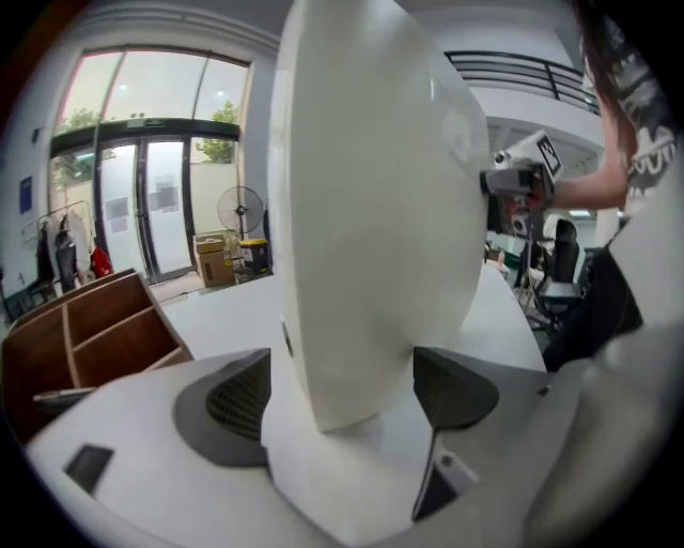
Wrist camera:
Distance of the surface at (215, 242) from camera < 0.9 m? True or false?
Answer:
False
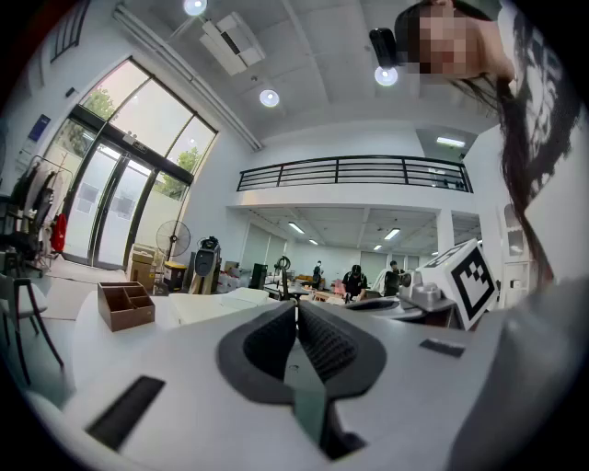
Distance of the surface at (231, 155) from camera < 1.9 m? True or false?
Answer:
False
